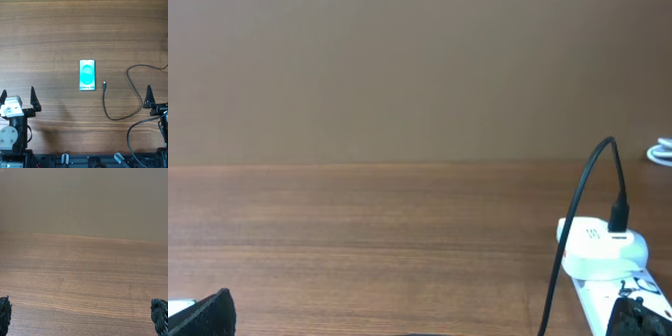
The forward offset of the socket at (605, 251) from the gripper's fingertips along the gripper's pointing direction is 19.8 centimetres.
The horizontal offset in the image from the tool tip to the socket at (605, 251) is 15.4 centimetres right.
